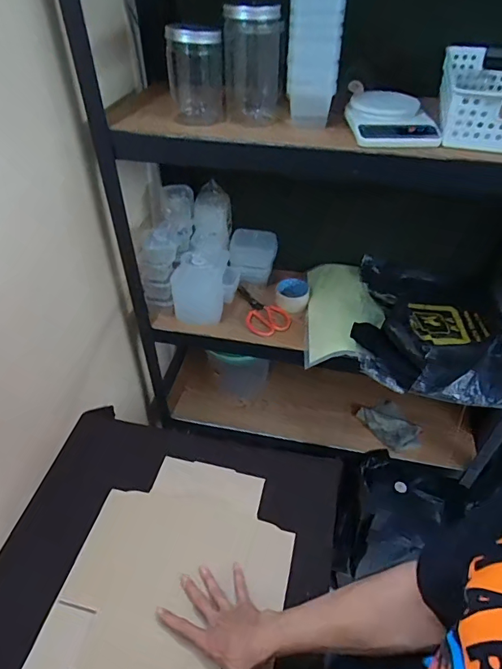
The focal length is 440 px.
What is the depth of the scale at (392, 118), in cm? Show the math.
Opposite edges: (344, 113), (440, 131)
Physical size: about 15.8 cm
Apparent size = sqrt((440 - 344)^2 + (131 - 113)^2) = 98 px
Distance from the camera = focal length * physical size / apparent size = 440 * 15.8 / 98 = 70.9 cm
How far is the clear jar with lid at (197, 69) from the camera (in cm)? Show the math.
Opposite edges: (193, 25), (195, 125)
Physical size: about 16.8 cm
Apparent size = sqrt((195 - 193)^2 + (125 - 25)^2) = 100 px
Distance from the camera = focal length * physical size / apparent size = 440 * 16.8 / 100 = 73.9 cm
